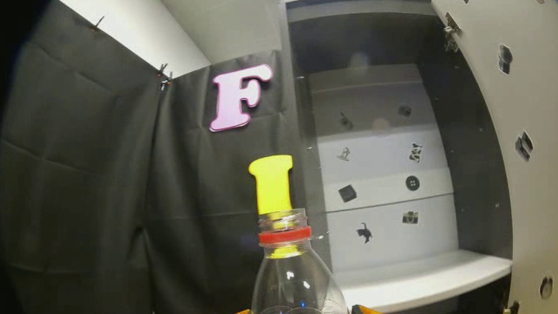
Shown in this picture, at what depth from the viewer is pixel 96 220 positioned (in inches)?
32.50

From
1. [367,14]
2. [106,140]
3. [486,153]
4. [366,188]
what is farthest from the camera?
[106,140]

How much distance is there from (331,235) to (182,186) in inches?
27.54

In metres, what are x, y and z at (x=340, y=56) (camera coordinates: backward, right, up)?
(-0.650, 0.160, 0.318)

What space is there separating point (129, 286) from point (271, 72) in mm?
1230

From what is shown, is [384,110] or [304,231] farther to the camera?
[384,110]

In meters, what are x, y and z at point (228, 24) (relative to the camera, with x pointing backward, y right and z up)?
(-2.509, -0.589, 1.685)

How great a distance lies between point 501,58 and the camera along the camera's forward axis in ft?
0.846

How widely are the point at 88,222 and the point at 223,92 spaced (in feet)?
2.851

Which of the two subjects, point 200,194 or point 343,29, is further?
point 200,194

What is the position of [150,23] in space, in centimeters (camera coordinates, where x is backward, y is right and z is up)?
(-197.9, -127.5, 150.3)

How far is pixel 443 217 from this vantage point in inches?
21.28

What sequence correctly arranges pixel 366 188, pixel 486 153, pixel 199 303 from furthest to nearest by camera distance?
pixel 199 303 > pixel 366 188 > pixel 486 153

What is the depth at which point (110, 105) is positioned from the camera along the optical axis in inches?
41.46

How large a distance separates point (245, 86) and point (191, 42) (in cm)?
211.9

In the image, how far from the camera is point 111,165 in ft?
3.241

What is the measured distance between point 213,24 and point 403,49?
2572mm

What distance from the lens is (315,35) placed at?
54.9 centimetres

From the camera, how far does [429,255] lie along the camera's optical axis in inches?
20.52

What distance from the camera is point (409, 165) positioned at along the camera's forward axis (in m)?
0.607

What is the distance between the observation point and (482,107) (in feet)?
1.184

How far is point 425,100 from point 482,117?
300 millimetres
